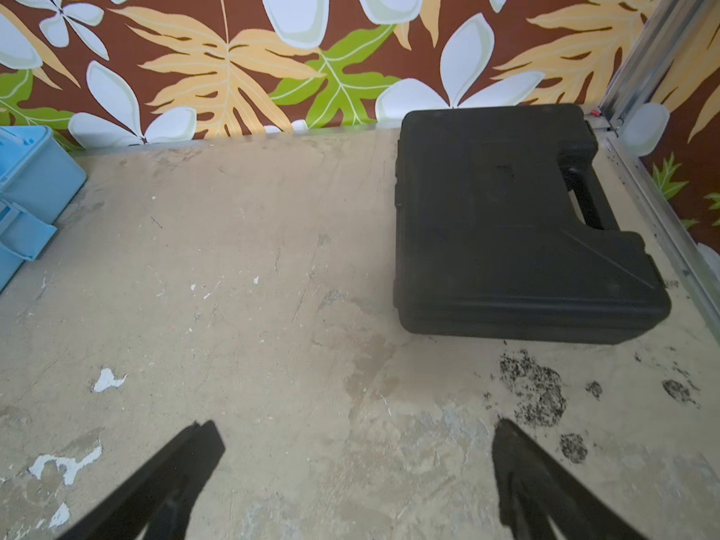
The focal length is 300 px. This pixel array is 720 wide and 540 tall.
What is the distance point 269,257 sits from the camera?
13.45 inches

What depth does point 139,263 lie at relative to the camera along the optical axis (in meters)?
0.350

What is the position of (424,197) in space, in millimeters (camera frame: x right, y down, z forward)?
(59, -62, 282)

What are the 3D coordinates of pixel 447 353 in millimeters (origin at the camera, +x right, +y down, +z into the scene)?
(78, 70, 277)

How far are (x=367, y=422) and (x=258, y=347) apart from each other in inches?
4.76

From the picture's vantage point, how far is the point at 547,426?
9.67 inches

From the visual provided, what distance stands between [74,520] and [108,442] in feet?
0.170

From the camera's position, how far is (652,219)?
1.190ft

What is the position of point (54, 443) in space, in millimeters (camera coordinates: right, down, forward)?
(-274, 145, 257)

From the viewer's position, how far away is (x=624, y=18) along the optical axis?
382mm

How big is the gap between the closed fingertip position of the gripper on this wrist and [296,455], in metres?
0.180

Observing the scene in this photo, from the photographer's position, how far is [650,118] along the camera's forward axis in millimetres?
426

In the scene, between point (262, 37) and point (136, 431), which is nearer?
point (136, 431)

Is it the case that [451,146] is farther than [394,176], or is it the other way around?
[394,176]

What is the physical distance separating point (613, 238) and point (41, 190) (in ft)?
2.066

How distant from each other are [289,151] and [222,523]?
0.397 meters

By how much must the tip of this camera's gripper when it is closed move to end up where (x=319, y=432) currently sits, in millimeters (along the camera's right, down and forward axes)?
(-30, 76, 156)

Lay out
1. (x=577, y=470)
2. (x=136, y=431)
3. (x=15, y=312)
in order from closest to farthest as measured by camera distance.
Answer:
(x=577, y=470) → (x=136, y=431) → (x=15, y=312)

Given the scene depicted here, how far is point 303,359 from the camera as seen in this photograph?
28.2 centimetres

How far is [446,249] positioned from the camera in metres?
0.253

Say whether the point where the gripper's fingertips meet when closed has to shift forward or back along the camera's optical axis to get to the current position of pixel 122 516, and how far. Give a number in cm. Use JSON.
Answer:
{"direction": "back", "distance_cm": 3.3}

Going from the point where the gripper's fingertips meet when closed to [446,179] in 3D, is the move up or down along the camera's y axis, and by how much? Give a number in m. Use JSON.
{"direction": "up", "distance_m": 0.131}

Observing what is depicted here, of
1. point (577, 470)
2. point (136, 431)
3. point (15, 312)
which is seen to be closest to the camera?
point (577, 470)

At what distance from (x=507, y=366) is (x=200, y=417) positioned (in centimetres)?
27.2

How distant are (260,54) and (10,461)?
0.484 m

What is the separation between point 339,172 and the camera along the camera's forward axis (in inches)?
15.82
